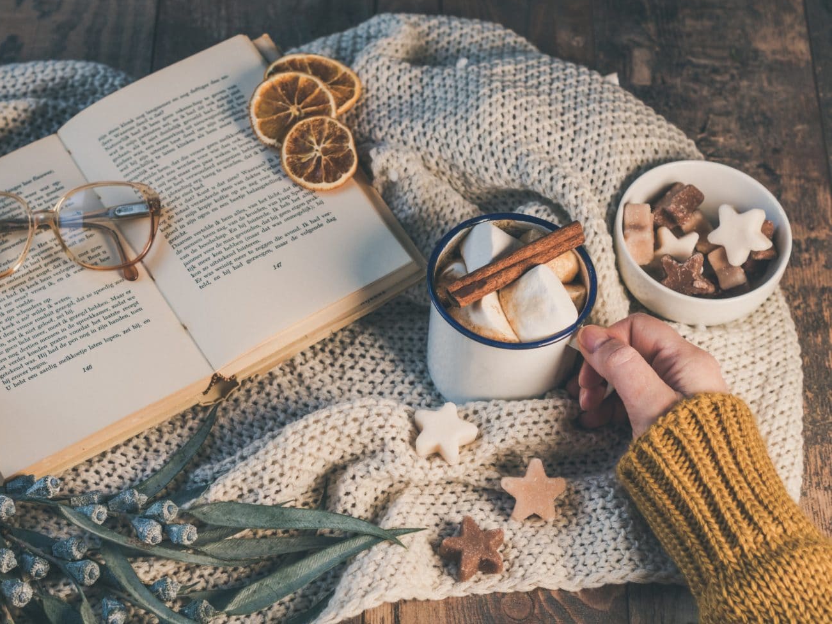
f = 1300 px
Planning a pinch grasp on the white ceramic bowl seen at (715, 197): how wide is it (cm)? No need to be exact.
10cm
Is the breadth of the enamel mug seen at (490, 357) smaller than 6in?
yes
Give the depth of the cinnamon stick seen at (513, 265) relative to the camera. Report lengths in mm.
674mm
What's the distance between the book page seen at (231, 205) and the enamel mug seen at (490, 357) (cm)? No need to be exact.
19cm
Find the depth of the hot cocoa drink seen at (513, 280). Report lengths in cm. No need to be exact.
68cm
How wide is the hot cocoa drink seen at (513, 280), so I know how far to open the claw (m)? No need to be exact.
0.07m
